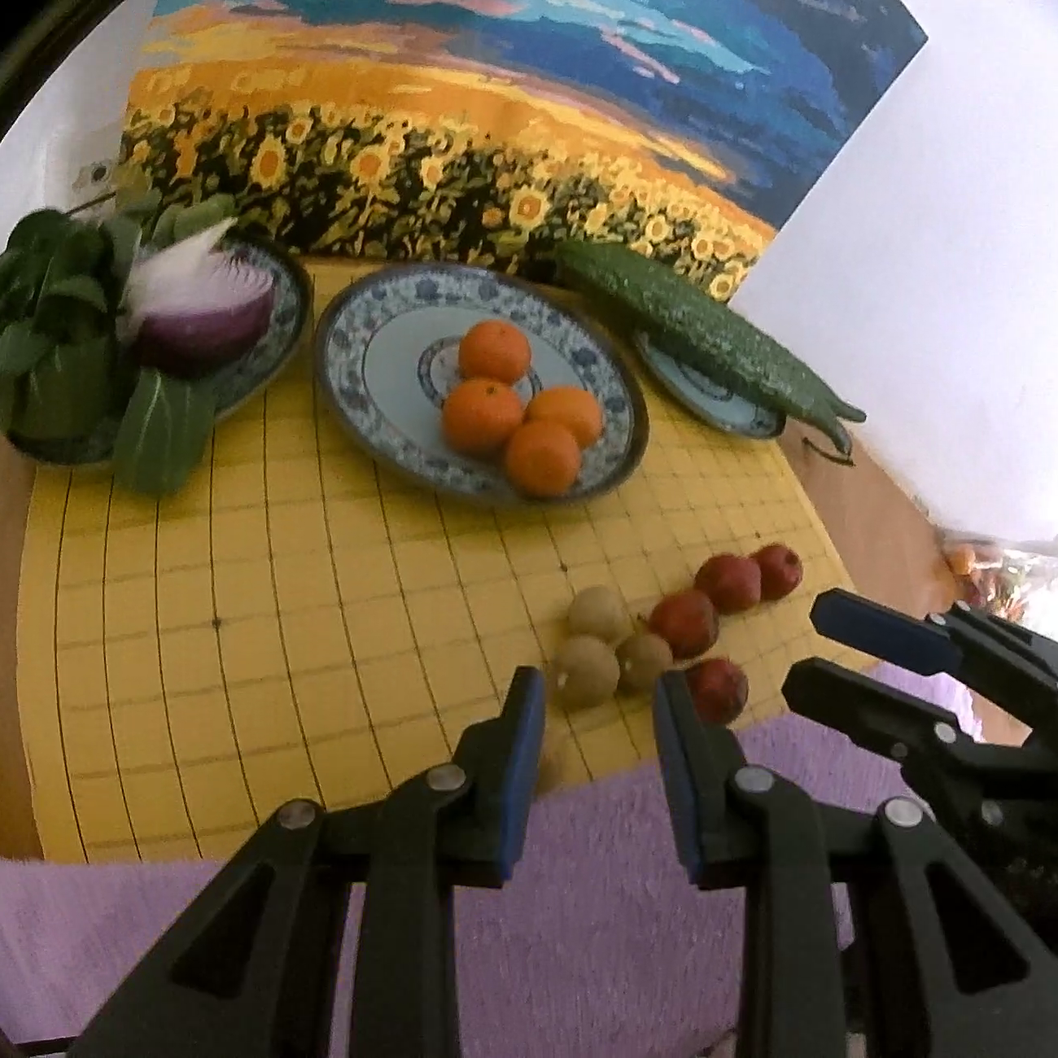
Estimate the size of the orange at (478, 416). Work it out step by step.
True span ≈ 3.4 cm
Opposite edges: (452, 448), (505, 385)
Span in the image = √((505 - 452)² + (448 - 385)²) = 82 px
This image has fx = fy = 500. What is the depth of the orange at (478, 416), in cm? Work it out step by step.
Depth = focal length · true span / span in the image = 500 · 3.4 / 82 = 20.7 cm
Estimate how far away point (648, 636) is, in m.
0.193
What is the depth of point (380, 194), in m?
0.220
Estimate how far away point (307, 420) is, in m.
0.183
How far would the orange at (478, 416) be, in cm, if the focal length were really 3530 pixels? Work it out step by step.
Depth = focal length · true span / span in the image = 3530 · 3.4 / 82 = 146.4 cm
